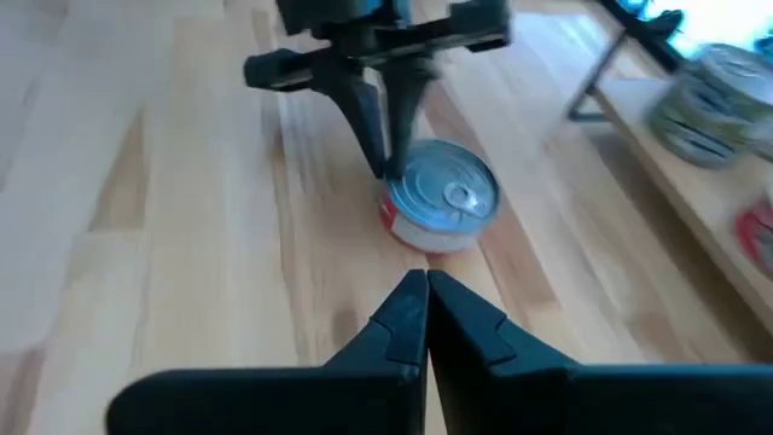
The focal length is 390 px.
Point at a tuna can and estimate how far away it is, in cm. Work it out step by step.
Position in the image: (439, 204)
Opposite edges: (405, 175), (484, 229)
Apparent size = sqrt((484 - 405)**2 + (229 - 175)**2) = 96 px
Physical size ~ 6.6 cm
Distance from the camera = focal length * physical size / apparent size = 390 * 6.6 / 96 = 26.8 cm
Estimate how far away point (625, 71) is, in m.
0.49
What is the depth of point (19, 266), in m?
0.22
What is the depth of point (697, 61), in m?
0.31
